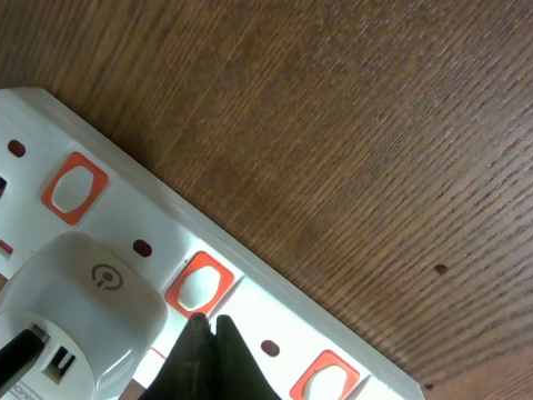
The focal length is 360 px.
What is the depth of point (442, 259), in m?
0.126
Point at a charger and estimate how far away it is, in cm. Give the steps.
Pixel: (76, 298)
Edge pixels: (2, 288), (131, 375)
Size in pixels = √((131 - 2)² + (375 - 288)²) = 156 px
Real size ≈ 4.7 cm
Distance = focal length × real size / size in pixels = 360 × 4.7 / 156 = 10.8 cm
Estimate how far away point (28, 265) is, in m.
0.108
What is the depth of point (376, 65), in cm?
11.5
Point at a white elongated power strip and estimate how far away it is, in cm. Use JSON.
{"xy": [33, 179], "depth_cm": 12.8}
